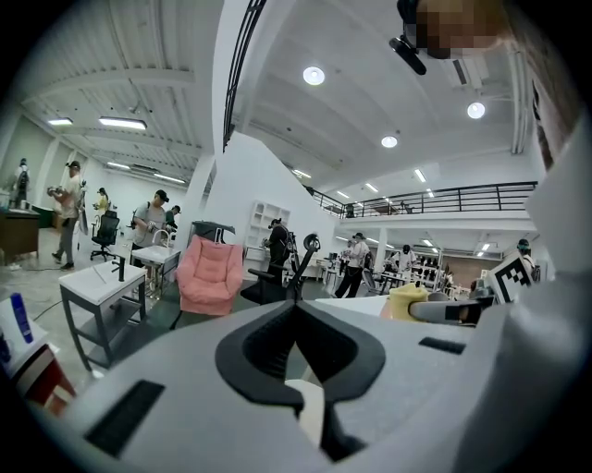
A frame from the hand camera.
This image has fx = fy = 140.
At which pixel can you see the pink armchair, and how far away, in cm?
(x=210, y=274), 139 cm
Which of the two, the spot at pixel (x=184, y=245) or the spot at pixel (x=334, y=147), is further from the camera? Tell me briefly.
The spot at pixel (x=334, y=147), it's more distant.
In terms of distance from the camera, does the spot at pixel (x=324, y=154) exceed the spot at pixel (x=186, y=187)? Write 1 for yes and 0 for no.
1
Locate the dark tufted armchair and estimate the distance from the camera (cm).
I can't answer that: there isn't a dark tufted armchair in the photo.
